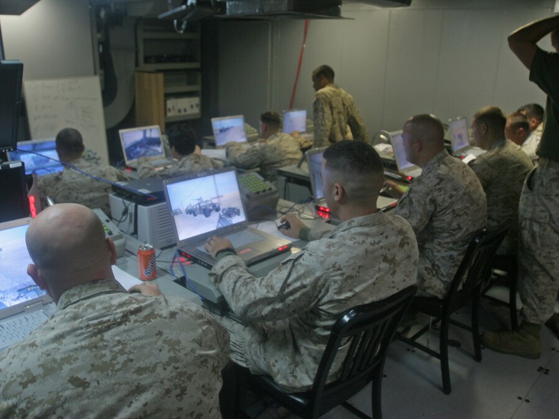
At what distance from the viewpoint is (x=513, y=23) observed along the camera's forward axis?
482 centimetres

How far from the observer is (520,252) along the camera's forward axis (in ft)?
8.94

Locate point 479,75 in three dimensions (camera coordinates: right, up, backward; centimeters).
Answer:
(214, 143, -512)

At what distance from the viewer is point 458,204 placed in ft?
7.38

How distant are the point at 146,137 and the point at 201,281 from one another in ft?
9.45

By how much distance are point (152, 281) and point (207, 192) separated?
52cm

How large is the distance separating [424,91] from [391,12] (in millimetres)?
993

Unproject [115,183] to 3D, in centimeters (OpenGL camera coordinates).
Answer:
(-84, 13, -244)

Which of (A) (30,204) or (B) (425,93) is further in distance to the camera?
(B) (425,93)

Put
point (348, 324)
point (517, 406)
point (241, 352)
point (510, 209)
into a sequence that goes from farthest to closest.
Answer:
1. point (510, 209)
2. point (517, 406)
3. point (241, 352)
4. point (348, 324)

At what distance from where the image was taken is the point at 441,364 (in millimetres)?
2334

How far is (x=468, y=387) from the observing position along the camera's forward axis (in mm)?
2389

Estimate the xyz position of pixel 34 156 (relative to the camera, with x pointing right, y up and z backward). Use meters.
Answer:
(-1.85, 0.40, -3.59)

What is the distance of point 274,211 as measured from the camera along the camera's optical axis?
2748 millimetres

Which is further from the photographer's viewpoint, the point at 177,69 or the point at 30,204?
the point at 177,69

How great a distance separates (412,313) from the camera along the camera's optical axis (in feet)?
9.23

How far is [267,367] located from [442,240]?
1.15m

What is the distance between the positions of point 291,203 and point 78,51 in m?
3.77

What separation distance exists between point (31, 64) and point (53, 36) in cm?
40

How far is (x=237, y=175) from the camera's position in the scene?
2.59 meters

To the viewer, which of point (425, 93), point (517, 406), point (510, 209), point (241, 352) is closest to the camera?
point (241, 352)

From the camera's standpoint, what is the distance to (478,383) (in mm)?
2423

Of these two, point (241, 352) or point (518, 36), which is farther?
point (518, 36)
